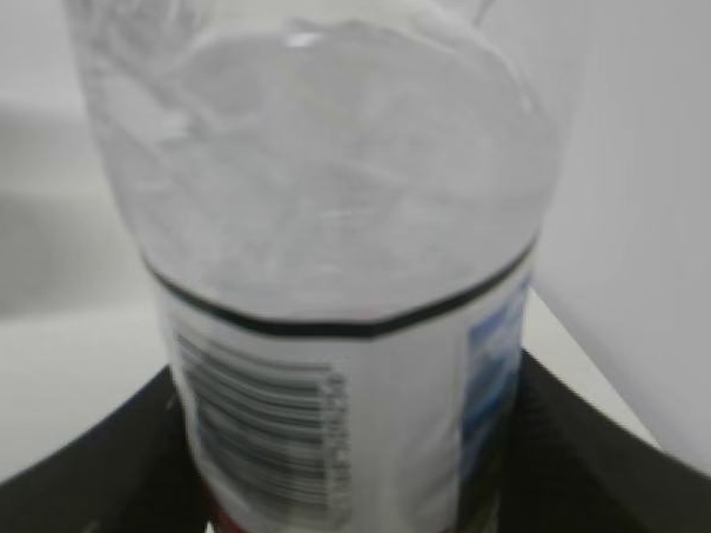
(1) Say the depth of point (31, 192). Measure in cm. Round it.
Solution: 27 cm
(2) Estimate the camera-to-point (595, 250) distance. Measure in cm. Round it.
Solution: 32 cm
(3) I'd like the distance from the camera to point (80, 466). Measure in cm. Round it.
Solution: 7 cm
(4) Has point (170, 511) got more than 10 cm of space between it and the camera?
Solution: no
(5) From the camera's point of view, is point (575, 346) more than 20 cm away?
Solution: yes
